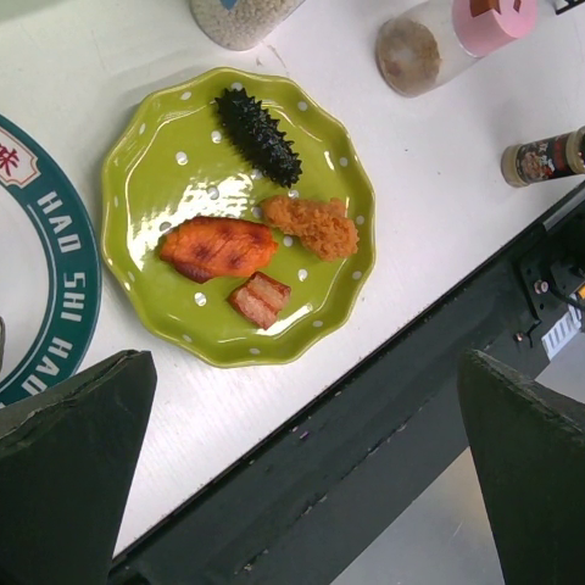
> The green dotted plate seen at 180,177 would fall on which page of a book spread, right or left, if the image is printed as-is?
left
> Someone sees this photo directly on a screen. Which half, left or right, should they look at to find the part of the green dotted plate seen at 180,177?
left
